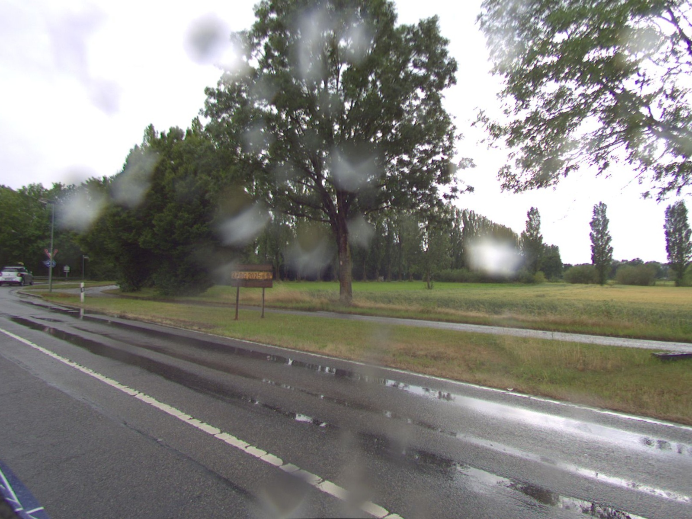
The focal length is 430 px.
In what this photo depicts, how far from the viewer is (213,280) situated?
27.3m

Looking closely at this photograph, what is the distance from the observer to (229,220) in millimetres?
22245

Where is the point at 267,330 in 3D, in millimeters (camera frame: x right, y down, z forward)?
(-2086, 1830, 11455)

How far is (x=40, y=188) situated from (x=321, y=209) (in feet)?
213

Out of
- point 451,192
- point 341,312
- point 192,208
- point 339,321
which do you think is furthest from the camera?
point 192,208

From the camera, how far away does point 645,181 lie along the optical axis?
16.8 metres

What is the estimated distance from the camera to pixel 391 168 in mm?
19919

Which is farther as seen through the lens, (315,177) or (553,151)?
(315,177)

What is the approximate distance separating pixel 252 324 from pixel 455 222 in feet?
36.7

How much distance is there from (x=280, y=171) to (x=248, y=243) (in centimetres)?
831

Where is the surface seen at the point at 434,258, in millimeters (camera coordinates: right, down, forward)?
(11484, -108, 56448)

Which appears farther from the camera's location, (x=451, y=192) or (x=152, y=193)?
(x=152, y=193)

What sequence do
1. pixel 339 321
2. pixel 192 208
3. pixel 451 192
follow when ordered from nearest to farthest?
pixel 339 321, pixel 451 192, pixel 192 208

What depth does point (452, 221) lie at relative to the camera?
2005cm

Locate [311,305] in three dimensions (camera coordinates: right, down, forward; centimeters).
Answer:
(-156, 205, 1960)

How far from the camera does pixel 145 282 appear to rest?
32.3 m

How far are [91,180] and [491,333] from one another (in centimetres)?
3162

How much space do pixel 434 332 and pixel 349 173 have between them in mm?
10323

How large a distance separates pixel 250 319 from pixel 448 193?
1019cm

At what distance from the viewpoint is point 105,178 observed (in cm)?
3237

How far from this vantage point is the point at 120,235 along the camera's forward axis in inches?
993

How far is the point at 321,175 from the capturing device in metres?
19.4

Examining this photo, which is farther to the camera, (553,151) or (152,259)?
(152,259)
